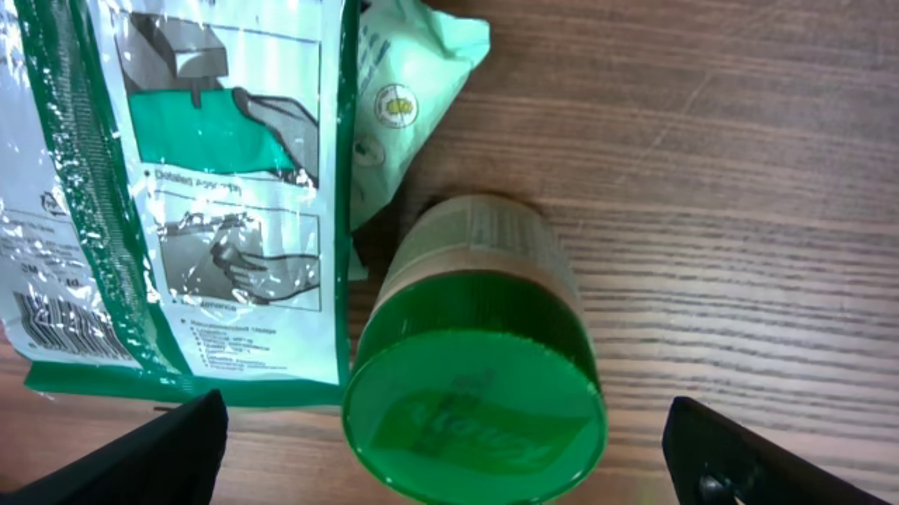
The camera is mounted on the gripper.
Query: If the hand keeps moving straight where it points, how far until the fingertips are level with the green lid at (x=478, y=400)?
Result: About 9 mm.
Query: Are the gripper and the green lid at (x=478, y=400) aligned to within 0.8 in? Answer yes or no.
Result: Yes.
